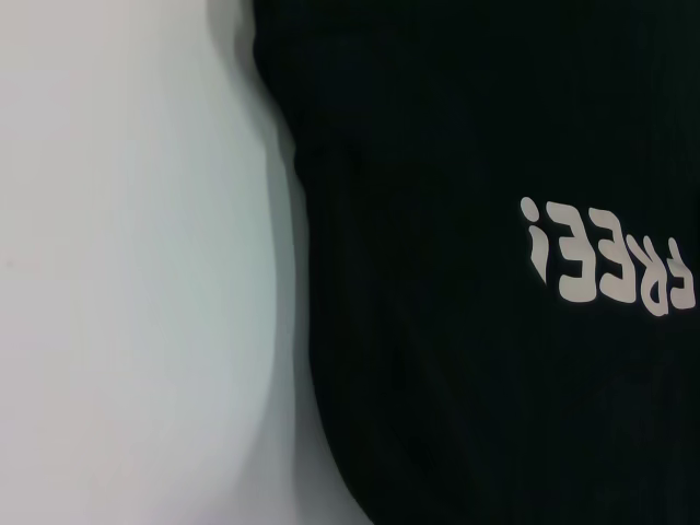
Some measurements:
- Tell which is farther away: pixel column 417, row 359 or pixel column 528, row 288.
- Looking at pixel column 417, row 359 and pixel column 528, row 288, the one further back is pixel column 528, row 288.
- Tell which is farther away: pixel column 48, row 464 or pixel column 358, row 354.
- Looking at pixel column 48, row 464 and pixel column 358, row 354, the one further back is pixel column 358, row 354.
- Tell which is farther away: pixel column 352, row 221 or pixel column 502, row 65.
- Looking at pixel column 352, row 221 and pixel column 502, row 65, the one further back is pixel column 502, row 65.
